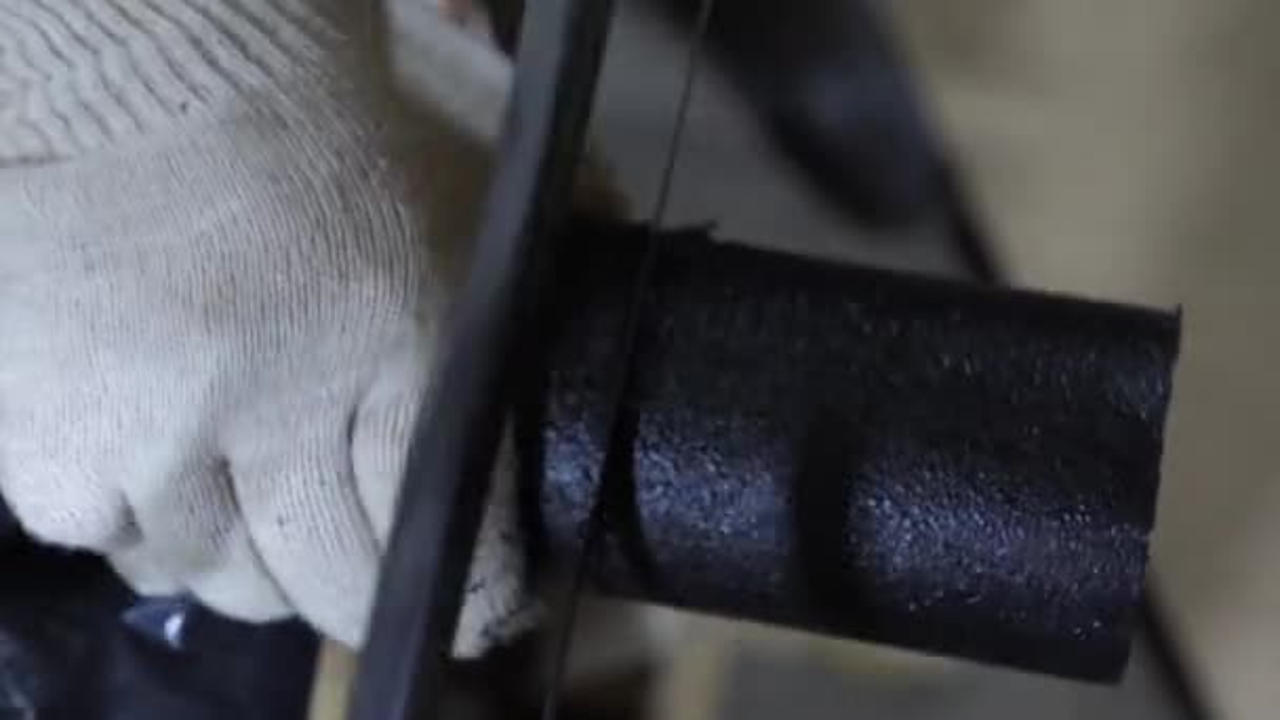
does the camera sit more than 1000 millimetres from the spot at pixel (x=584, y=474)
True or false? False.
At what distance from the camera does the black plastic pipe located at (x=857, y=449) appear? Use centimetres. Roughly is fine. 54 centimetres.
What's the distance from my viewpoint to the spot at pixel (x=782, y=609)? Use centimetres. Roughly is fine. 57 centimetres.
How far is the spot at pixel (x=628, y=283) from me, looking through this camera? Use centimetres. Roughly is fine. 55 centimetres.
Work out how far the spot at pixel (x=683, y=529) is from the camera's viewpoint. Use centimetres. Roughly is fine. 55 centimetres.
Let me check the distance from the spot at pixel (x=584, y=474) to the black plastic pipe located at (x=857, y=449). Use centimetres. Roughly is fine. 5 centimetres.
